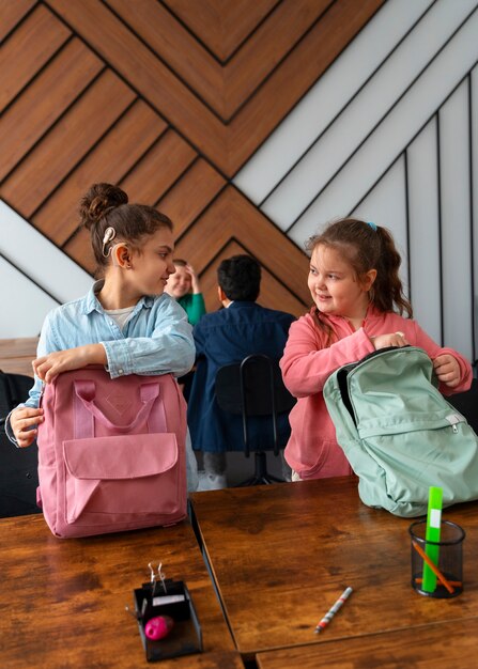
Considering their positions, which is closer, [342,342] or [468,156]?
[342,342]

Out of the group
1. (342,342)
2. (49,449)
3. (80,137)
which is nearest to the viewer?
(49,449)

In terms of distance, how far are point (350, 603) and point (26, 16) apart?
4.48 metres

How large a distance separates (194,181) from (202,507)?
3547 millimetres

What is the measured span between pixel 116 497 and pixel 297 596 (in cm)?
40

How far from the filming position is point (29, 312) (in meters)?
4.65

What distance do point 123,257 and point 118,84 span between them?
11.2 feet

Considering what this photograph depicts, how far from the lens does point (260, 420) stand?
10.6 ft

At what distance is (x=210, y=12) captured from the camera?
463 cm

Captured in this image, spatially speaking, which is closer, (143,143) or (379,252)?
(379,252)

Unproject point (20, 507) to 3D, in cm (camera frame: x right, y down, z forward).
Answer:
(-55, 44, 177)

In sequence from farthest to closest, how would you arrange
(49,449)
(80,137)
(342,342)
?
(80,137) → (342,342) → (49,449)

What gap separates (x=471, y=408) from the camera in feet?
7.36

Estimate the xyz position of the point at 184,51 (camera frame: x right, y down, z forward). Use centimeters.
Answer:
(-36, -188, 463)

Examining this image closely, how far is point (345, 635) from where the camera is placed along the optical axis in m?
0.98

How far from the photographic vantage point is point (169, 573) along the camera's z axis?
3.87 ft

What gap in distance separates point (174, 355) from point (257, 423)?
5.97ft

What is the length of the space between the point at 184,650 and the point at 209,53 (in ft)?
14.3

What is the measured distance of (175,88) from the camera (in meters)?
4.64

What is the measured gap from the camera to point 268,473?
12.8ft

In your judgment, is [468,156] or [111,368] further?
[468,156]

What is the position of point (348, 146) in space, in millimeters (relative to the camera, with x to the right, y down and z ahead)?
(757, -1302, 4824)

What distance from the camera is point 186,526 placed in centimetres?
138
